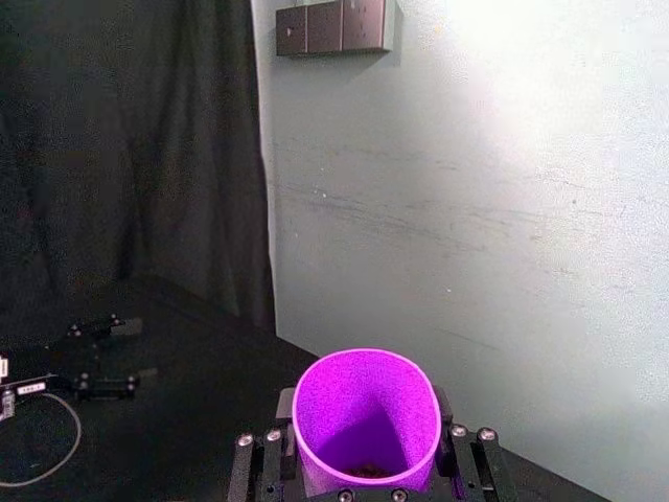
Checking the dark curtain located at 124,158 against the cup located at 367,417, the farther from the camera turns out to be the dark curtain.
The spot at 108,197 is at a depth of 84.0 centimeters.
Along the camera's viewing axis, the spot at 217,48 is 88.3 centimeters out.
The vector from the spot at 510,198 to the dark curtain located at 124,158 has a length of 75.0 centimeters.
